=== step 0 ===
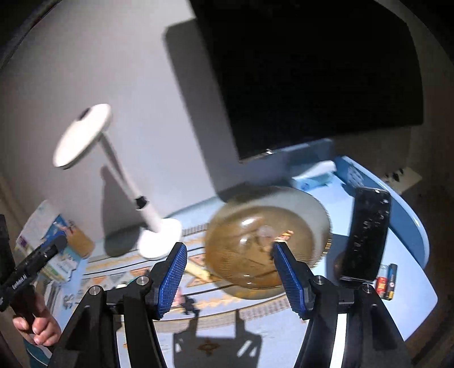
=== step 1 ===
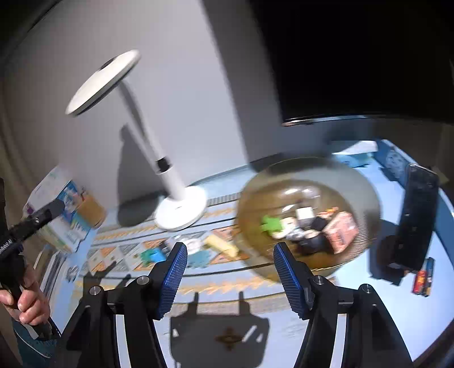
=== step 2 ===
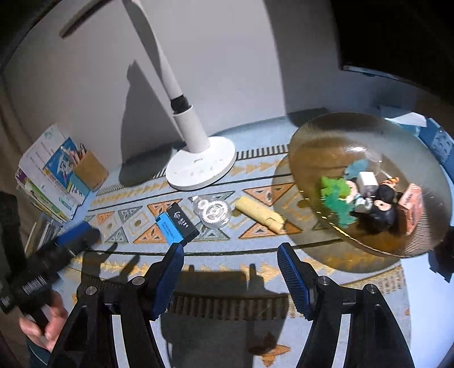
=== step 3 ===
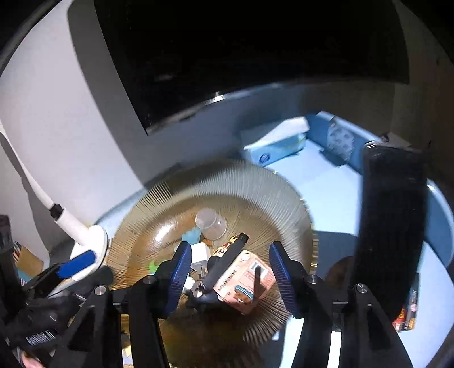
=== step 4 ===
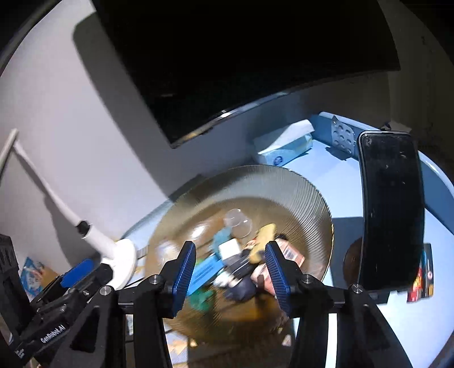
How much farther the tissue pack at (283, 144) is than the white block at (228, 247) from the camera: 0.10 m.
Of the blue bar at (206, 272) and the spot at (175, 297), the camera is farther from the blue bar at (206, 272).
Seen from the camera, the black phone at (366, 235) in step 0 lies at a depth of 0.23 m.
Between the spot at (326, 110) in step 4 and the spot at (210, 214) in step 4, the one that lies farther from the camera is the spot at (326, 110) in step 4.
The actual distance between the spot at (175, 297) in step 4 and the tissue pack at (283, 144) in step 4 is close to 0.36 m.
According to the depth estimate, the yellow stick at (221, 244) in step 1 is 0.34 m from the camera.
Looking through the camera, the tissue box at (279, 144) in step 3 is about 0.33 m away.
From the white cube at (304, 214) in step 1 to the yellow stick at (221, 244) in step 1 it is 0.17 m.
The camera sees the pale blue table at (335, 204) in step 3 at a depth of 0.25 m.
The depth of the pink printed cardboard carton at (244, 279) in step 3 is 0.16 m.
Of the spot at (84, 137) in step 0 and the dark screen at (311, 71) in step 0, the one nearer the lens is the spot at (84, 137) in step 0.
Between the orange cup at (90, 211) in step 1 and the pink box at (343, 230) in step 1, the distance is 0.77 m.
